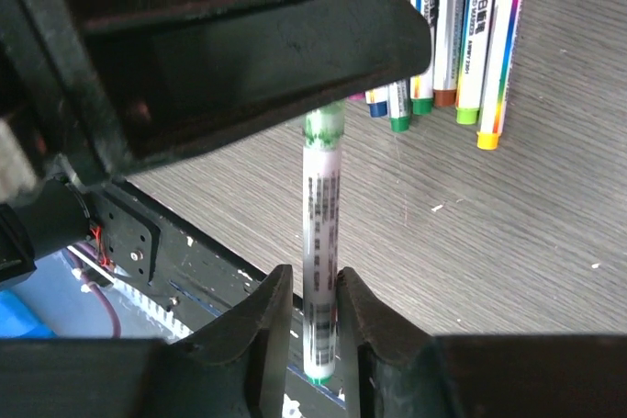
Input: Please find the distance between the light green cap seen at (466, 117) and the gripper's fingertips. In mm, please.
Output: approx 103 millimeters
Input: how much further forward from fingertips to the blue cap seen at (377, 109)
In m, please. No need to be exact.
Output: 0.09 meters along the approach axis.
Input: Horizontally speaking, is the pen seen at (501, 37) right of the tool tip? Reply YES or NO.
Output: YES.
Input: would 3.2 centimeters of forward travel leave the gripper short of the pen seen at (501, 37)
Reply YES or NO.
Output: YES.
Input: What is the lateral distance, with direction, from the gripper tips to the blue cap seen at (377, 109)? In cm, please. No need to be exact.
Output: Approximately 3 centimeters right.
